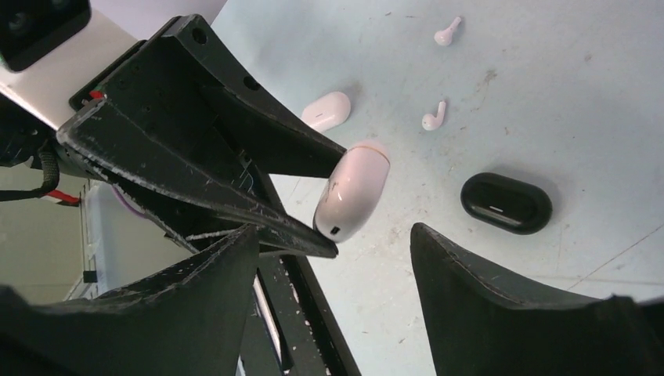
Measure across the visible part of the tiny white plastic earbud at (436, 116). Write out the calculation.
True span ≈ 2.7 cm
Endpoints: (423, 128), (445, 109)
Apparent span = √((445 - 423)² + (128 - 109)²) = 29 px
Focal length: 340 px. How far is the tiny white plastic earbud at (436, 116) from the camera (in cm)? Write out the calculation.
Depth = focal length · true span / apparent span = 340 · 2.7 / 29 = 31.7 cm
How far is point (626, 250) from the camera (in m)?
0.226
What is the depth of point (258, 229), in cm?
15.8
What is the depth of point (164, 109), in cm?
16.5
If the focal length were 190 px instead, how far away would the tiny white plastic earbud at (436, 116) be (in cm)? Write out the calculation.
Depth = focal length · true span / apparent span = 190 · 2.7 / 29 = 17.7 cm
